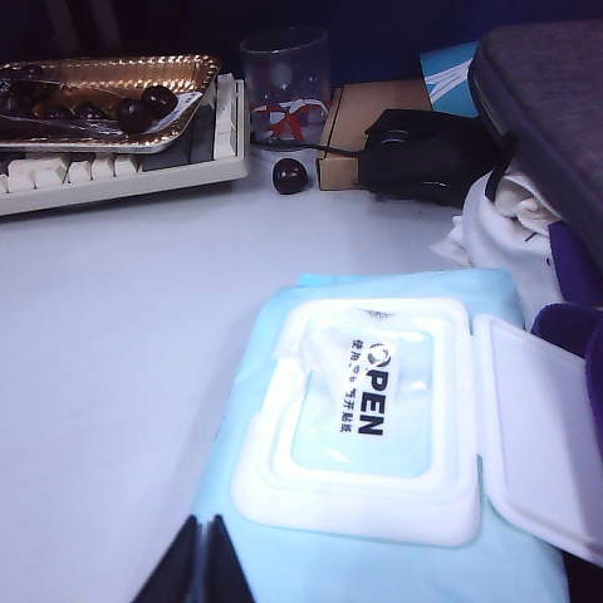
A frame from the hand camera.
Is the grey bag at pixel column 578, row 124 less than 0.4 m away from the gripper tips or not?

Yes

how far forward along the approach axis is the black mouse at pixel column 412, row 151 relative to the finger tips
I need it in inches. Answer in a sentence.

Counting only the direction the gripper points, the black mouse at pixel column 412, row 151 is ahead of the jaw tips by 13.1 in.

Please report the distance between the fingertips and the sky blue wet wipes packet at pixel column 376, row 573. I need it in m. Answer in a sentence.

The sky blue wet wipes packet at pixel column 376, row 573 sits 0.108 m from the gripper's fingertips.

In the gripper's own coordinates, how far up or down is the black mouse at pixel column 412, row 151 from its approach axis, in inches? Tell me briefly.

Move the gripper 1.5 in down.

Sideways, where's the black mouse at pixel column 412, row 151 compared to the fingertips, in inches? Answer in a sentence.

Measured sideways from the fingers, the position of the black mouse at pixel column 412, row 151 is 4.3 in to the right.

